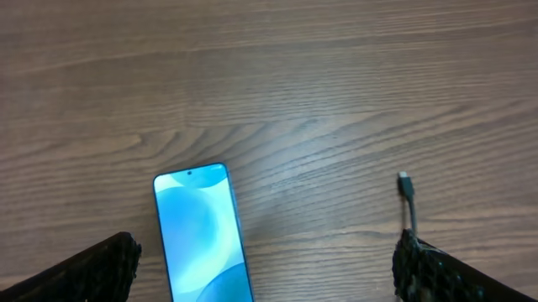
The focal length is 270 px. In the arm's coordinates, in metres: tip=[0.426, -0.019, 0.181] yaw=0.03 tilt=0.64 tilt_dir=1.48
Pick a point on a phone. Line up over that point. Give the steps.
Phone: at (195, 200)
Spot straight below the gripper: (253, 216)
Gap right in the image ≈ -0.058 m
Gap up in the image ≈ 0.016 m
Image right, in the arm's axes = (cos(yaw), sin(yaw)) = (cos(0.03), sin(0.03)) = (1.000, 0.030)
Image up, in the arm's axes = (-sin(yaw), cos(yaw)) = (-0.030, 1.000)
Move = gap right * image right + gap up * image up = -0.058 * (1.000, 0.030) + 0.016 * (-0.030, 1.000) = (-0.058, 0.014) m
Goal = tip + move = (0.426, -0.019) + (-0.058, 0.014) = (0.368, -0.005) m
Length of the move = sqrt((-0.058)^2 + 0.014^2) = 0.060 m
Lined up already (within 0.02 m)? 0.060 >= 0.02, so no
